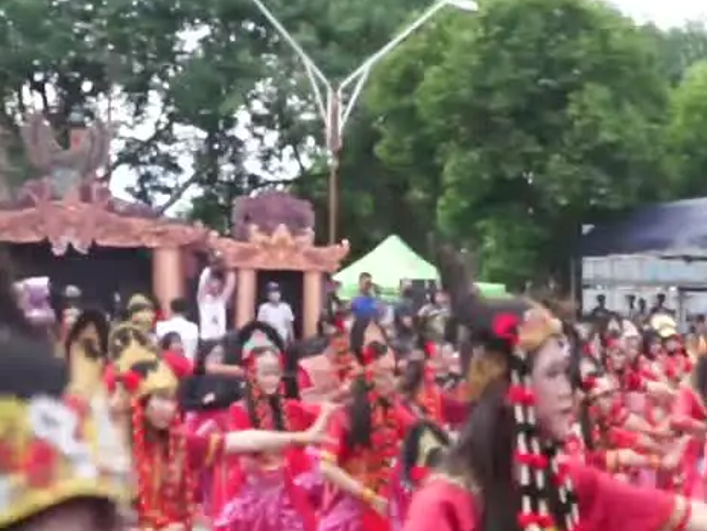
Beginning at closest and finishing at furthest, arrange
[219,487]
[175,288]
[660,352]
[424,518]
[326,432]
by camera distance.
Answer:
[424,518], [326,432], [219,487], [660,352], [175,288]

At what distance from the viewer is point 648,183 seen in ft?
131

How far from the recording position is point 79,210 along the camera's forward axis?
1409 inches

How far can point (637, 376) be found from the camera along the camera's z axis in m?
17.9

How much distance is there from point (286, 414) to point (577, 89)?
2757 cm

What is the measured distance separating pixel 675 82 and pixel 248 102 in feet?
88.6

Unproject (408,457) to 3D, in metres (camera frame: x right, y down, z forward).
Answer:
(0.31, 1.09, 11.11)

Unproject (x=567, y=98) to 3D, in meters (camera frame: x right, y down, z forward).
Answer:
(4.38, -3.42, 39.40)

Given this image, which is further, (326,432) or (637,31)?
(637,31)

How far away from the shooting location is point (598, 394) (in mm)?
14595

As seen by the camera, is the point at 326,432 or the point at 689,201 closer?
the point at 326,432

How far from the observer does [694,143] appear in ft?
164

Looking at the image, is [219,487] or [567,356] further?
[219,487]

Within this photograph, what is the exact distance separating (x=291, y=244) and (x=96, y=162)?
514cm

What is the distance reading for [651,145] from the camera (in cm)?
3950

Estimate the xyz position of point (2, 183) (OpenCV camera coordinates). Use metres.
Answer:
(-8.57, -2.02, 48.05)

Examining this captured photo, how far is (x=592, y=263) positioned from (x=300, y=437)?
33368 millimetres

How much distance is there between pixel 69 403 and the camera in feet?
7.05

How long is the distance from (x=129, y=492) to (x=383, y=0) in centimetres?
4287

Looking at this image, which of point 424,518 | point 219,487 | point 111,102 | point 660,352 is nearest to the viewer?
point 424,518

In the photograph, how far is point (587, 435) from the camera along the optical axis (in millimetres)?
14085

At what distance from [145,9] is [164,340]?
3131 cm

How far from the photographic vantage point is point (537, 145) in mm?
39239
